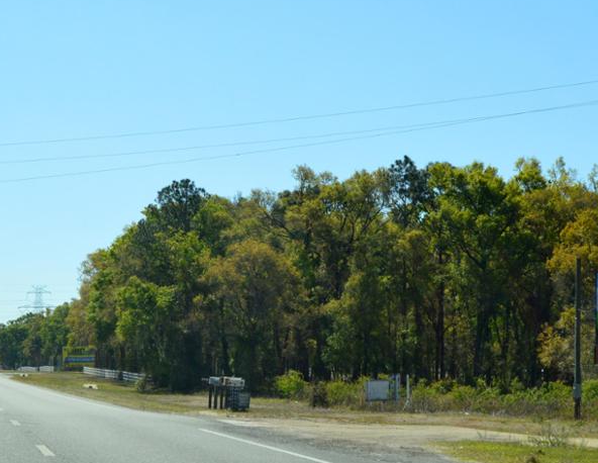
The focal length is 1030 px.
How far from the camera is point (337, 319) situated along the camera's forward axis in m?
75.7

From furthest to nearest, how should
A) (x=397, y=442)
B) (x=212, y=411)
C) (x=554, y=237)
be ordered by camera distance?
(x=554, y=237), (x=212, y=411), (x=397, y=442)

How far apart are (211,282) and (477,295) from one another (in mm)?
20222

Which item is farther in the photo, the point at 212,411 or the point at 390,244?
the point at 390,244

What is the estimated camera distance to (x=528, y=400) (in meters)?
48.8

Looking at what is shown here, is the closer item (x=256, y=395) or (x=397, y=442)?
(x=397, y=442)

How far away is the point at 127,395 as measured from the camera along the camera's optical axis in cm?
6930

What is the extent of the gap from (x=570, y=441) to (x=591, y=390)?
936 inches

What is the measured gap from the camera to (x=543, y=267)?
2897 inches

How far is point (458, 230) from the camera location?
74.4 m

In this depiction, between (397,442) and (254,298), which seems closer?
(397,442)

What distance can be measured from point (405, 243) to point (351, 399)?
92.1ft

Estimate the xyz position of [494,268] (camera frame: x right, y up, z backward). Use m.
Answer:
(14.17, -2.66, -73.57)

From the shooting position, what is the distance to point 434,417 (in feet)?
138

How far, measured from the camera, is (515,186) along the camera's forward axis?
246 feet

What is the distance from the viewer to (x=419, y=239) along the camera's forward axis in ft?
253

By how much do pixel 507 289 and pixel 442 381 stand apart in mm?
11655

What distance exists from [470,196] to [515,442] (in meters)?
49.6

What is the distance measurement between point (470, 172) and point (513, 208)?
4.17m

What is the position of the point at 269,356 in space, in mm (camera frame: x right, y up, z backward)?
(-2306, -9714, -79925)

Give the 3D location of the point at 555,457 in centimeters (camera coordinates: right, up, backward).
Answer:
(528, -466, -2072)

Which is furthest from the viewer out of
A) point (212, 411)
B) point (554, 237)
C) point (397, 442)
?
point (554, 237)

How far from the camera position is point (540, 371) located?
76071 millimetres
